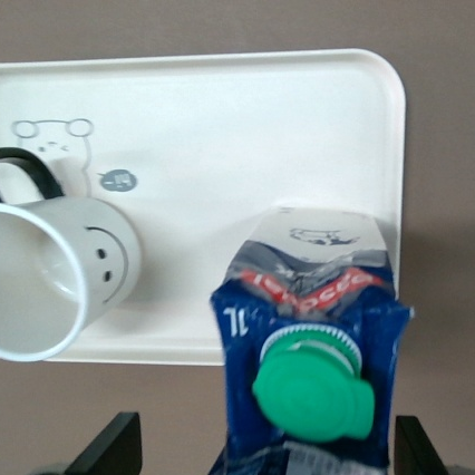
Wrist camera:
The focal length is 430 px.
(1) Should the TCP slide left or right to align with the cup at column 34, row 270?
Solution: left
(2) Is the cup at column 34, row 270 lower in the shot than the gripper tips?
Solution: no
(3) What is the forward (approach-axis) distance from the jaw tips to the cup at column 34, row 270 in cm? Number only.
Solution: 15.7
